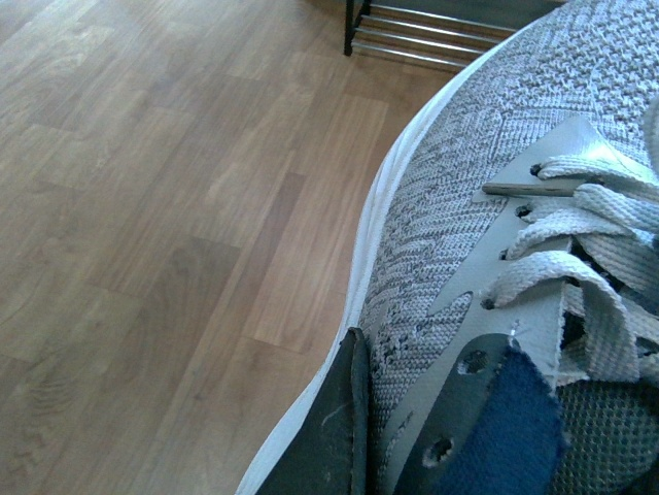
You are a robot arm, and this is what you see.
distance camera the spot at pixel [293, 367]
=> 575 mm
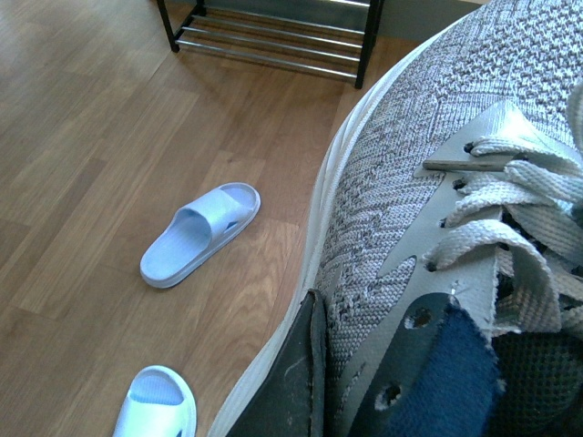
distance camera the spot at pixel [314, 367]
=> 70 mm
